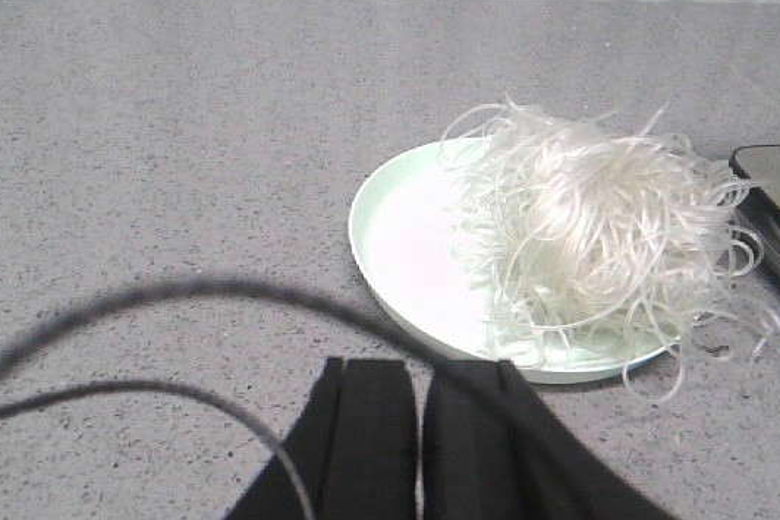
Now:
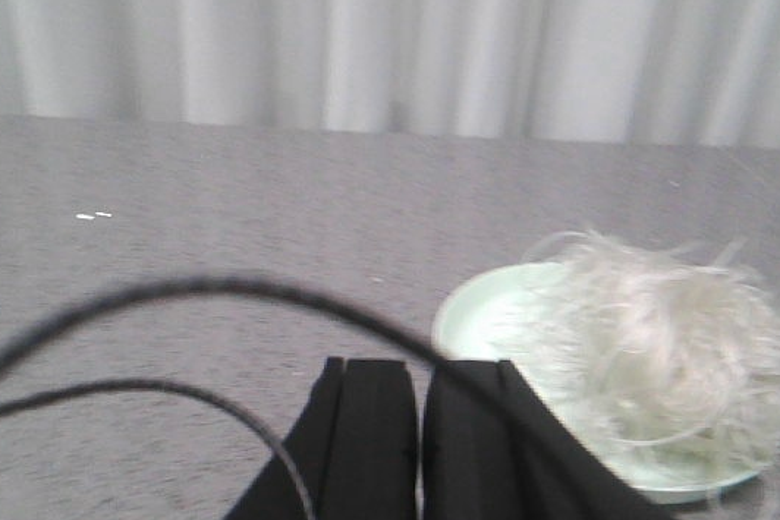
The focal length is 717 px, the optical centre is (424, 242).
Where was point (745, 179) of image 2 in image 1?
[679, 37]
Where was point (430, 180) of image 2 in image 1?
[347, 49]
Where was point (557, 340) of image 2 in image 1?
[475, 223]
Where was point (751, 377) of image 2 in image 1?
[668, 254]
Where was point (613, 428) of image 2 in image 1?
[528, 313]
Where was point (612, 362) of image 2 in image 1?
[528, 247]
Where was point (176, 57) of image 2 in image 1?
out of view
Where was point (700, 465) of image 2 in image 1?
[613, 340]
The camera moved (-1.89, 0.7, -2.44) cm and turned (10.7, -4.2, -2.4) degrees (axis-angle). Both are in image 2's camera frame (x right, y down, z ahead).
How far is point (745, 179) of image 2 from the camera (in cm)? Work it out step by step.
In image 1: (679, 37)
Lens distortion: small
With the camera's turn undone = (679, 37) rotated by (-10.7, 4.2, 2.4) degrees = (736, 184)
Shift in x = 736 − 745 = -9 px, too small to triangulate
Depth ≈ 68.1 cm
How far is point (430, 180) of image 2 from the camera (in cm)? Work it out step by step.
In image 1: (347, 49)
Lens distortion: small
With the camera's turn undone = (347, 49) rotated by (-10.7, 4.2, 2.4) degrees = (407, 186)
Shift in x = 407 − 430 = -23 px
Pixels from centre = 407 − 424 = -17 px
Depth = (focal length × move right − pixels from centre × move ahead) / shift = (717 × (-1.89) − (-17) × (-2.44)) / (-23) = (-1355.13 − 41.48) / (-23) = -1396.61 / (-23) = 60.7 cm
